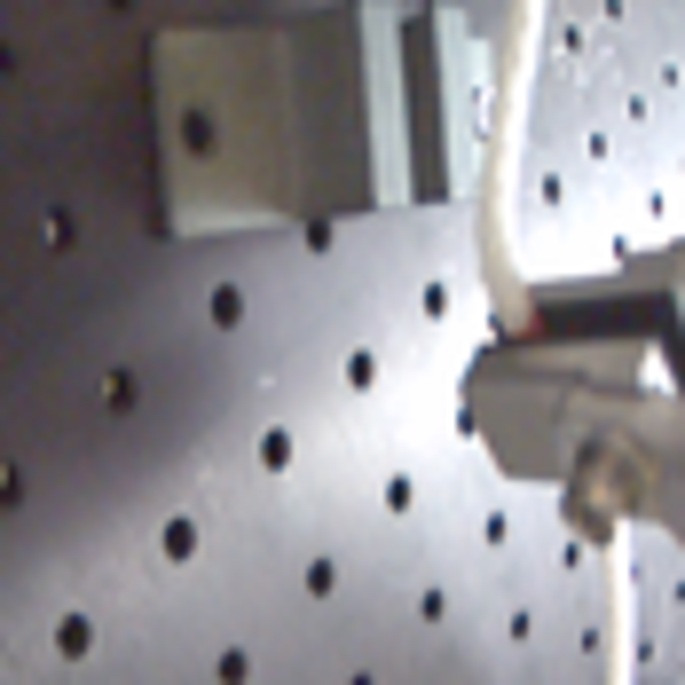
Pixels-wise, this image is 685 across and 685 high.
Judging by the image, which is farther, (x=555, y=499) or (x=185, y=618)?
(x=555, y=499)

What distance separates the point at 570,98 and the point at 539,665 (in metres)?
0.12

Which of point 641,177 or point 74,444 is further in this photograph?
point 641,177

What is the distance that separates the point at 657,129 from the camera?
0.813 feet

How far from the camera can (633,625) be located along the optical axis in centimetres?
25.0

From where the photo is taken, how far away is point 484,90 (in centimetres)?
18.9

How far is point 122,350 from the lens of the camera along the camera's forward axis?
144 mm

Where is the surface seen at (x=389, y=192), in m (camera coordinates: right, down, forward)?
(0.008, -0.020, 0.144)

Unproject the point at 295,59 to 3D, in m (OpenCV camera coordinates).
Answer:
(-0.009, -0.041, 0.156)

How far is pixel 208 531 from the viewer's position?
15.6 cm

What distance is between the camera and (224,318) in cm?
16.2

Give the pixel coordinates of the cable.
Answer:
[507,232]

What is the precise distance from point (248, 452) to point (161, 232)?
3.7 cm

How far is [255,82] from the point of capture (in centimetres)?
15.5

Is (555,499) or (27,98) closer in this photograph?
(27,98)

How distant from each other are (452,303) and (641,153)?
9.1 cm

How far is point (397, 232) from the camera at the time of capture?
0.597ft

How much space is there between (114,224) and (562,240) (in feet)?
0.41
